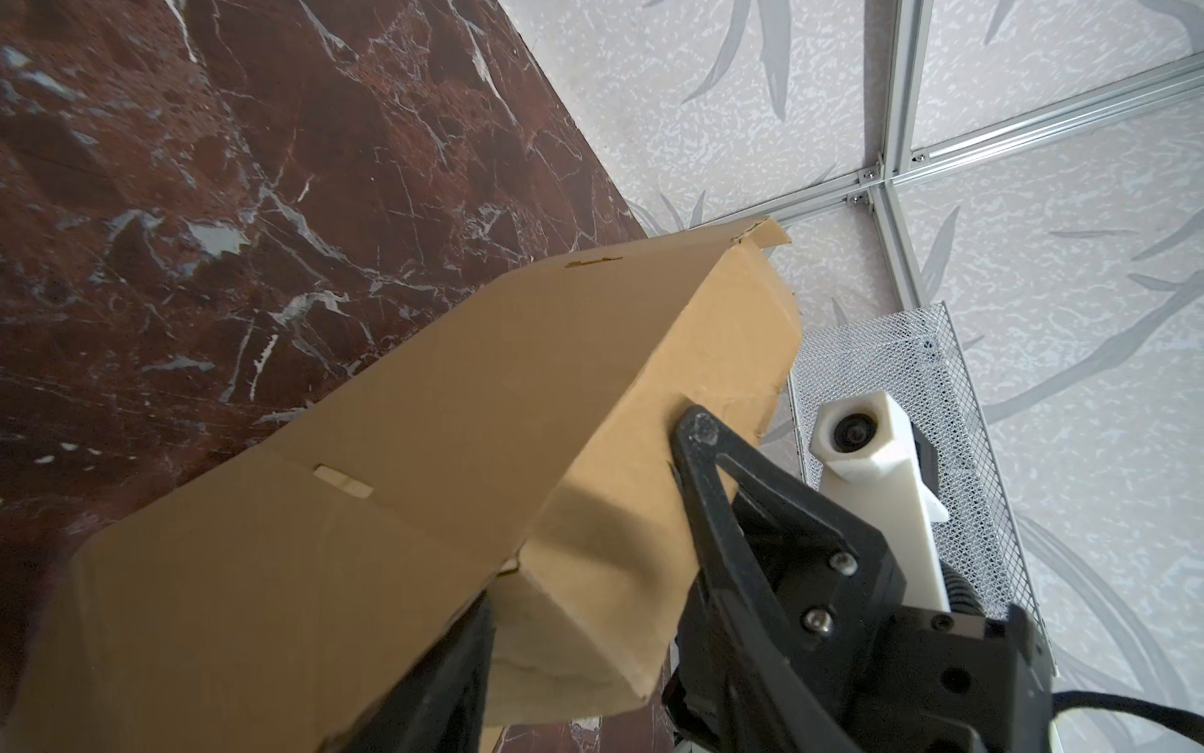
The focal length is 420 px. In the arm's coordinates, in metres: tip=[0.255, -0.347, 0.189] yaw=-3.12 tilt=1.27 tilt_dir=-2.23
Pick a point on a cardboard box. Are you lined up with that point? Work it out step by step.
Cardboard box: pixel (332, 571)
Going straight down, the gripper lands at: (600, 612)
Error right in the image ≈ -0.029 m
Error up in the image ≈ 0.008 m
Image right, in the arm's axes = (cos(yaw), sin(yaw)) = (cos(-3.12), sin(-3.12)) = (-1.000, -0.022)
Image up, in the arm's axes = (-sin(yaw), cos(yaw)) = (0.022, -1.000)
Move = error right * image right + error up * image up = -0.029 * (-1.000, -0.022) + 0.008 * (0.022, -1.000) = (0.029, -0.007) m
Target = tip + move = (0.255, -0.347) + (0.029, -0.007) = (0.284, -0.354) m
Length of the move = sqrt(0.029^2 + (-0.007)^2) = 0.030 m
Lined up (within 0.02 m)? 0.030 >= 0.02, so no
